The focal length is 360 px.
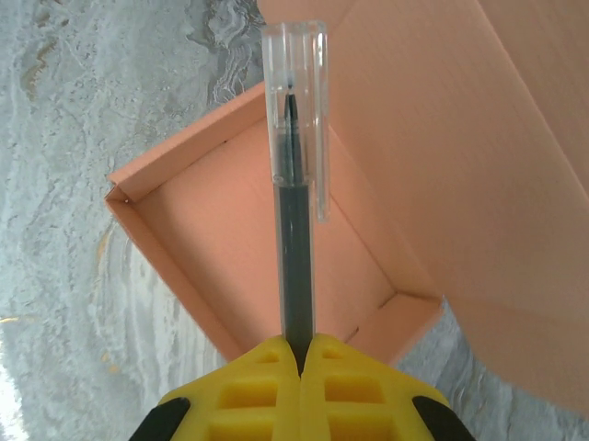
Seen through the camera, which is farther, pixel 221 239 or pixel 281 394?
pixel 221 239

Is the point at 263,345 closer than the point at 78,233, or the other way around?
the point at 263,345

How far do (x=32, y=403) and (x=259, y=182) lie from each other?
0.161 metres

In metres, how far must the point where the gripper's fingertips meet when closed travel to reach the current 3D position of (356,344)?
0.131

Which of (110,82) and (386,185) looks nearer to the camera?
(386,185)

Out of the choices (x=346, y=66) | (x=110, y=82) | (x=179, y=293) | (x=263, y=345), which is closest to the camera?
(x=263, y=345)

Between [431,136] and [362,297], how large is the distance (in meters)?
0.131

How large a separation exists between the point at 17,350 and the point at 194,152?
131 mm

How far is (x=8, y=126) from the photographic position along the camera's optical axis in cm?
17.9

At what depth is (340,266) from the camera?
22.7 cm

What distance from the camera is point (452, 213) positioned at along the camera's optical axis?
141 millimetres

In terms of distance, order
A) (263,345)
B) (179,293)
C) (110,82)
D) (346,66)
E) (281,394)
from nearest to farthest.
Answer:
1. (281,394)
2. (263,345)
3. (346,66)
4. (179,293)
5. (110,82)

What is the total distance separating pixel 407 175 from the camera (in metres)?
0.151

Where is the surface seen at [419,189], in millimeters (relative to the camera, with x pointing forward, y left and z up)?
(150, -52, 13)

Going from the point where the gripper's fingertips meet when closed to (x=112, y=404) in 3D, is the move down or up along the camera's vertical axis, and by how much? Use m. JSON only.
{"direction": "down", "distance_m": 0.061}

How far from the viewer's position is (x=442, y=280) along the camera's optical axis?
0.181m

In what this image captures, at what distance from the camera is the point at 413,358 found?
0.786 feet

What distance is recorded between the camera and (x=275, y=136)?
2.92 inches

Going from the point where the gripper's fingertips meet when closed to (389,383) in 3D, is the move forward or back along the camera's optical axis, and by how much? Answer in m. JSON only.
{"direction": "back", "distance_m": 0.026}

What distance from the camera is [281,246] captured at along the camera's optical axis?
81mm

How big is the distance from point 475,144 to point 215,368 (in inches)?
6.81

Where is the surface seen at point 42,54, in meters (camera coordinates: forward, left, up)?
(0.185, 0.131, 0.087)

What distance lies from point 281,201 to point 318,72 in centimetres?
2.8

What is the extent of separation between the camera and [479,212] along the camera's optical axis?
12.7cm

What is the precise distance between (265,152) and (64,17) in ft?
0.417

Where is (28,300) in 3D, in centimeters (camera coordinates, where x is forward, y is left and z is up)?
(17.7, 13.3, -4.0)

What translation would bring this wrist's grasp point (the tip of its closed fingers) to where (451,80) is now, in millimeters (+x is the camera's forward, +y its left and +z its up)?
(11, -44, 77)
